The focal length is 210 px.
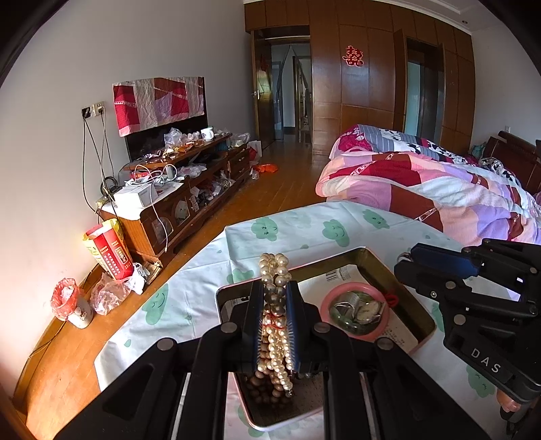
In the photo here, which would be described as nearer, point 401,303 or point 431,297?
point 431,297

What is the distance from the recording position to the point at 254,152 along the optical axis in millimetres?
2588

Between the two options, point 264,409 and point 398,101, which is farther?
point 398,101

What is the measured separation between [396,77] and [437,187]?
2.556m

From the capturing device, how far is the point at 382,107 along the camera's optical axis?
2211 millimetres

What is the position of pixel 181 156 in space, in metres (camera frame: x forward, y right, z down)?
(1.115, -0.553, -0.464)

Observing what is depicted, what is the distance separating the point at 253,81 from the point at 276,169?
1.541 metres

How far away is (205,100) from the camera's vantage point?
5.550 ft

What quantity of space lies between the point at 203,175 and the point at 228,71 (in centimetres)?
161.6

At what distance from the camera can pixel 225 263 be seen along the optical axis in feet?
0.942

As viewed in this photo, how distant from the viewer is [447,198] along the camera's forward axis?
53.3 centimetres

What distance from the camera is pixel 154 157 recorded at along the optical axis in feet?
3.727

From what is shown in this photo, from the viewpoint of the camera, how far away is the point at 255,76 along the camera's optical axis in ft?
7.937

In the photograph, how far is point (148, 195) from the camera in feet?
2.891

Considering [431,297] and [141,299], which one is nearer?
[431,297]

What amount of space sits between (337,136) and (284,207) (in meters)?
1.826

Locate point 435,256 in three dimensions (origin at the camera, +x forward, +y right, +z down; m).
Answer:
(0.116, 0.118, 0.017)
